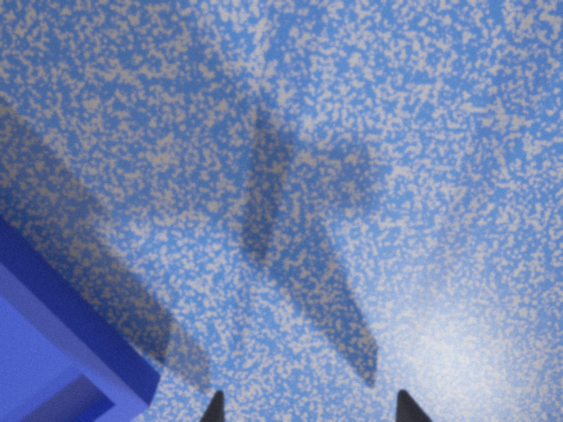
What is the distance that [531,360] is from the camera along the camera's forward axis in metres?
0.121

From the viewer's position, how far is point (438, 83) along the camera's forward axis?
0.332ft

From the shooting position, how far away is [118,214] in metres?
0.106

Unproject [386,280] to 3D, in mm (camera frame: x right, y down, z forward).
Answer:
(28, 19, 113)

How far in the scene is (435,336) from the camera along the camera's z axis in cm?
11.8

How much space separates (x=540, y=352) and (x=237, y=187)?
0.324 ft

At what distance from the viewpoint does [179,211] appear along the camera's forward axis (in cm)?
10.6

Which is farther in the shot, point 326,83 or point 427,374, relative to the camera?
point 427,374

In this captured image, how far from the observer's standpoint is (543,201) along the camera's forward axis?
11.0 cm

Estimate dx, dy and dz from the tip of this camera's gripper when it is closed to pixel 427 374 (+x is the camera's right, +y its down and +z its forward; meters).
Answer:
(0.035, -0.006, 0.008)

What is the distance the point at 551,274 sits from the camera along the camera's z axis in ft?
0.377

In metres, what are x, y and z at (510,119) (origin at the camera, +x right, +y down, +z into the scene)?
(0.057, -0.023, 0.104)

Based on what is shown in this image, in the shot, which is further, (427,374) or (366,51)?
(427,374)

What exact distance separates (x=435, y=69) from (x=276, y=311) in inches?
2.90

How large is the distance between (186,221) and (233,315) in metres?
0.029

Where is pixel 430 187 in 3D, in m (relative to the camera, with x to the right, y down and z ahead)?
(0.038, -0.006, 0.107)

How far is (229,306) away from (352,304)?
3.4 cm

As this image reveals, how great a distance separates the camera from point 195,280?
111 mm

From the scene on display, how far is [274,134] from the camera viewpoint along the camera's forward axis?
10.3 cm

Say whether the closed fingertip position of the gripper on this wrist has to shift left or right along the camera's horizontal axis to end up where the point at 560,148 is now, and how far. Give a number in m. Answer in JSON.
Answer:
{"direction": "right", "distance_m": 0.063}

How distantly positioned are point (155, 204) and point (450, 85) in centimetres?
7.8

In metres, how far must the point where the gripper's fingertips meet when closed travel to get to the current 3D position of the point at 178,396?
0.038

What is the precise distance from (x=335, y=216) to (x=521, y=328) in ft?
0.208
